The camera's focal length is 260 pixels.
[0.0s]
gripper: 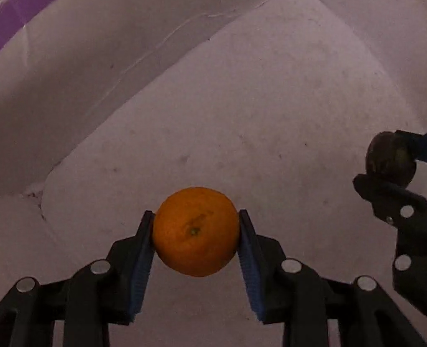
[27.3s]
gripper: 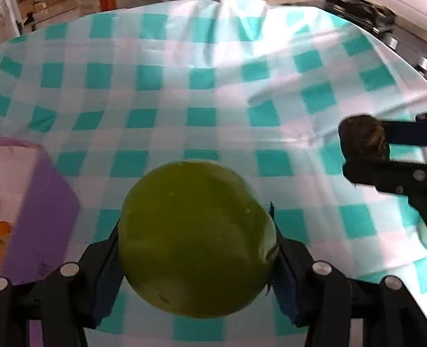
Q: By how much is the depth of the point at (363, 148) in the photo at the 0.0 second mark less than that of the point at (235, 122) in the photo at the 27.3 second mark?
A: 25.8 centimetres
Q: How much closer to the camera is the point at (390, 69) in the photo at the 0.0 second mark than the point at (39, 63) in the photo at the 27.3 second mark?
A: 24.0 centimetres
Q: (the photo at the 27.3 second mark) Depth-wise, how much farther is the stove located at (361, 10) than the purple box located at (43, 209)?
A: 33.4 centimetres
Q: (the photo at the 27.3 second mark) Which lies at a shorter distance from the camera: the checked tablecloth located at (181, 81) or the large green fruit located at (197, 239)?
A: the large green fruit
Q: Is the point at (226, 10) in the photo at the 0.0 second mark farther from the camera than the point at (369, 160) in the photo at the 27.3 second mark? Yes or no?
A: yes
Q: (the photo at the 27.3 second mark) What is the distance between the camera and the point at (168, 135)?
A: 43.1 centimetres
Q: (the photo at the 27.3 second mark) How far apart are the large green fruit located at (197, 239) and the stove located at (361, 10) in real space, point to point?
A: 85.4 centimetres
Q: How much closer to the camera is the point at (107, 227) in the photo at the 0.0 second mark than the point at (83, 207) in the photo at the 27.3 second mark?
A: 16.7 centimetres
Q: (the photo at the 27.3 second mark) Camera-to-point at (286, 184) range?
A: 37.0 centimetres
